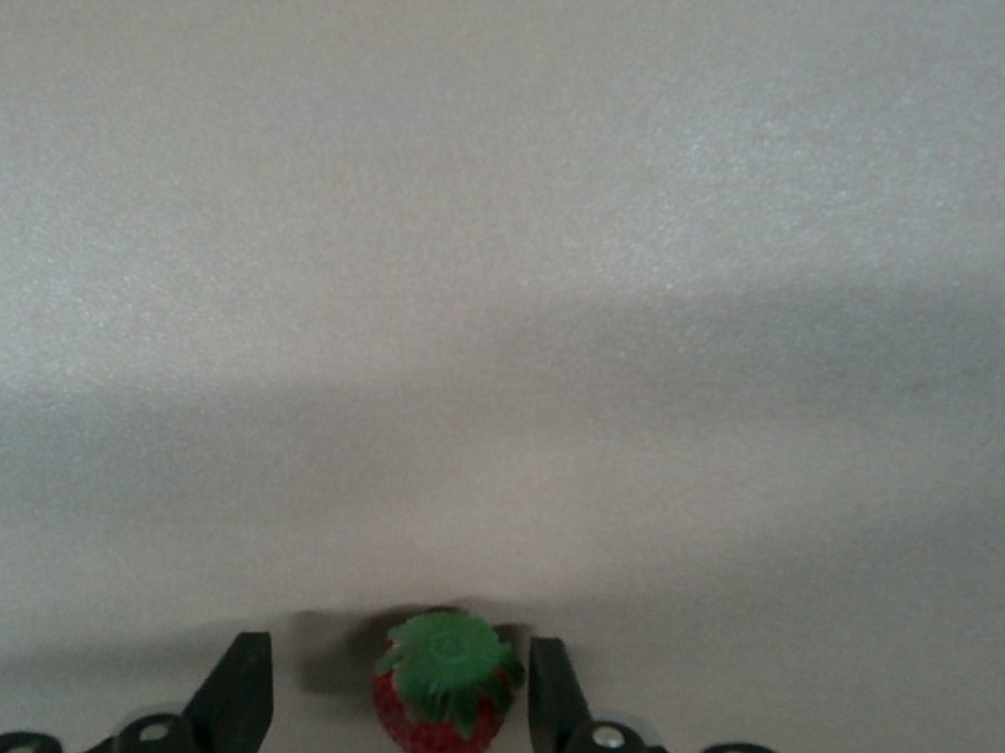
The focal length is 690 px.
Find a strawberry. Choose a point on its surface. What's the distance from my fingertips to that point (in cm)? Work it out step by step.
Where the fingertips would meet: pixel (399, 694), depth: about 16.4 cm
Strawberry: pixel (446, 675), depth: about 14.0 cm
Forward = object depth - fingertip depth = 14.0 - 16.4 = -2.4 cm
Right of the fingertips: about 1.1 cm
Down from the fingertips: about -1.3 cm
Straight-line distance = sqrt(forward^2 + right^2 + down^2) = sqrt((-2.4)^2 + 1.1^2 + (-1.3)^2) = 2.9 cm
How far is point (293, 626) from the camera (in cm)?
16.2
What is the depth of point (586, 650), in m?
0.161
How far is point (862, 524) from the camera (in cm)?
15.5
